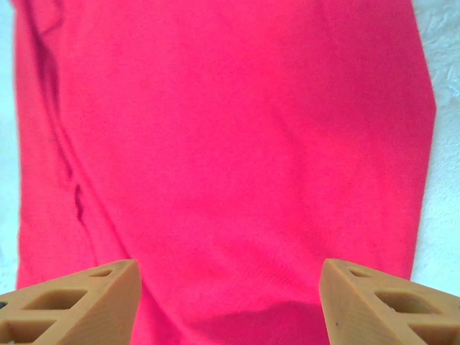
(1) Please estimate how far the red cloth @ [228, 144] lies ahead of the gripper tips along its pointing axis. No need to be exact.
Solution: about 13 cm
